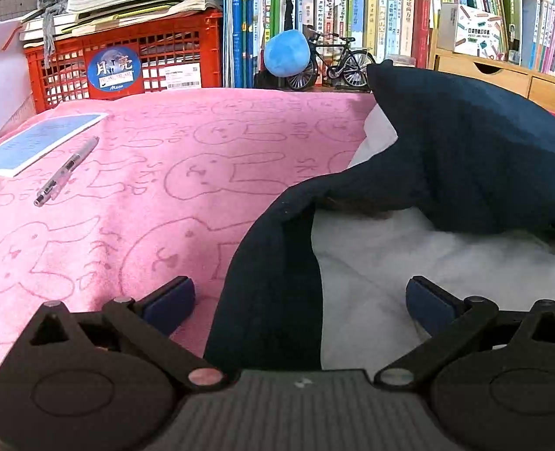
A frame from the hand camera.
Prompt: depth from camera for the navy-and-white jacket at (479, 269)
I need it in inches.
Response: I'd estimate 5.6 in.

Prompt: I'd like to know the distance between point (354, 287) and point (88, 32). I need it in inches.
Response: Straight line: 18.4 in.

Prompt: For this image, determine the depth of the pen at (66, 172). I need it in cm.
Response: Approximately 25.9 cm.

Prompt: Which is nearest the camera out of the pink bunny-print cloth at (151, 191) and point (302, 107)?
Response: The pink bunny-print cloth at (151, 191) is the nearer one.

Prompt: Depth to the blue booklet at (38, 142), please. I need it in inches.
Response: It's 13.2 in away.

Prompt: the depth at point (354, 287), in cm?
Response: The camera is 14.1 cm from point (354, 287).

